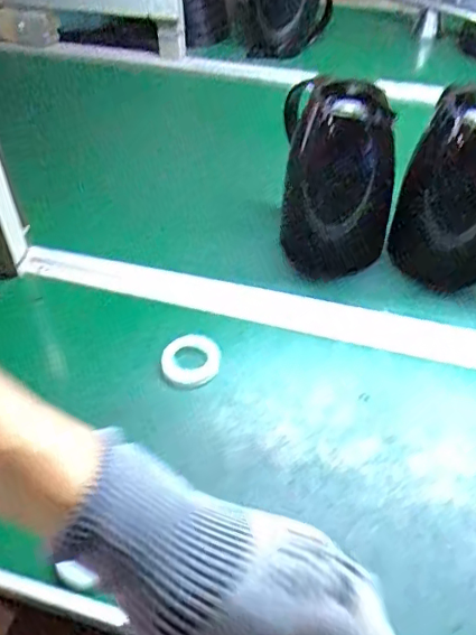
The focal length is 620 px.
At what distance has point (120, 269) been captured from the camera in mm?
746

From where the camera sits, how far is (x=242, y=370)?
654 millimetres

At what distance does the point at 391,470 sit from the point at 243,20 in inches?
35.57

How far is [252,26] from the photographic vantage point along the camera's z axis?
3.737 feet

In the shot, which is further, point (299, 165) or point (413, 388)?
point (299, 165)

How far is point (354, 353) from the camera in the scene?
2.243ft

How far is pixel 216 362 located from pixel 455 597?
0.985 feet

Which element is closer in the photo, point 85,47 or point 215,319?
point 215,319

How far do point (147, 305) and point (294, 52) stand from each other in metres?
0.73

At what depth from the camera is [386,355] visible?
2.244 feet

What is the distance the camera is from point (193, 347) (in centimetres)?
66.0

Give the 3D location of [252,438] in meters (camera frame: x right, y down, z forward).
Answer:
(0.014, 0.115, 0.602)

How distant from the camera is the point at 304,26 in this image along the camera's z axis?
115.3 cm

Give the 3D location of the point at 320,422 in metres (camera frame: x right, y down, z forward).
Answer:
(0.080, 0.102, 0.610)

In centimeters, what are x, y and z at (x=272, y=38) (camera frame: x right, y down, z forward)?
(6.3, -50.9, 112.7)

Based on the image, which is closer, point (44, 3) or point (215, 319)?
point (215, 319)

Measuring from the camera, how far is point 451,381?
657 mm

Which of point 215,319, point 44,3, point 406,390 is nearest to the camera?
point 406,390

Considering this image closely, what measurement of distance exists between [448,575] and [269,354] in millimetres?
268

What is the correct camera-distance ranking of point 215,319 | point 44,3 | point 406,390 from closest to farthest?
point 406,390
point 215,319
point 44,3

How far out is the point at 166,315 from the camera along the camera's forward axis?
0.70 metres

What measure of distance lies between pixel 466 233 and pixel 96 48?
87.5cm

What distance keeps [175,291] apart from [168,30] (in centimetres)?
60.0
